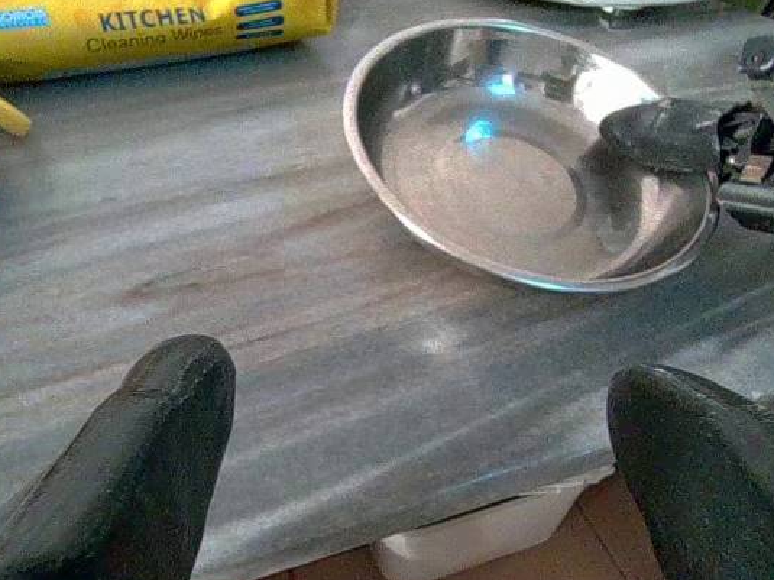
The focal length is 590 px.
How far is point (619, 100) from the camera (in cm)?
27.5
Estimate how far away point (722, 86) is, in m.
0.391
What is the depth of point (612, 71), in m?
0.273
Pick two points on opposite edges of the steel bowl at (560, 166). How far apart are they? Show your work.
Actual size ~ 15.2 cm
Edge pixels: (347, 87), (714, 224)
Size in the image = sqrt((714 - 347)**2 + (224 - 87)**2) = 392 px
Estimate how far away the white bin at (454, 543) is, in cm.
79.6
